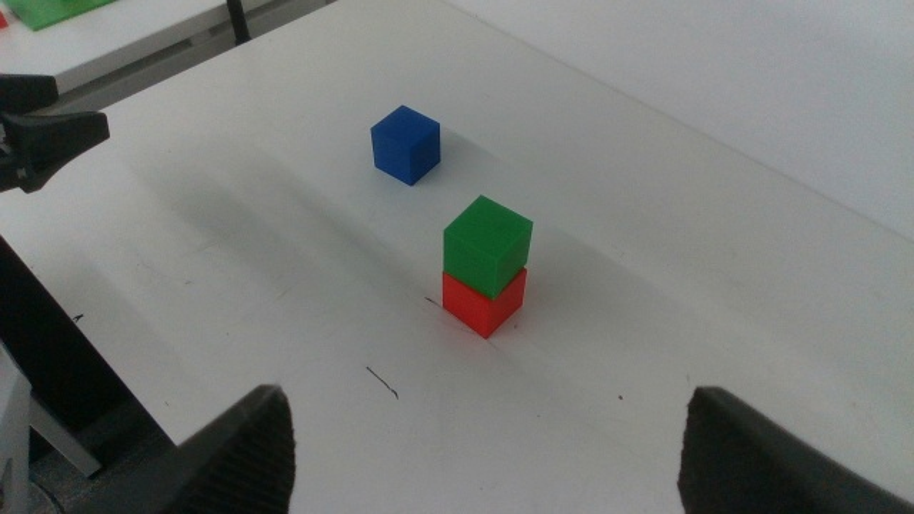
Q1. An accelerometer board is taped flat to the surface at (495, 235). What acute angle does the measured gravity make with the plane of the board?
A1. 88 deg

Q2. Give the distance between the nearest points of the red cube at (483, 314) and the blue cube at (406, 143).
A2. 14.9 centimetres

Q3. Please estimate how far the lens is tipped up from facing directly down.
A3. 41 deg

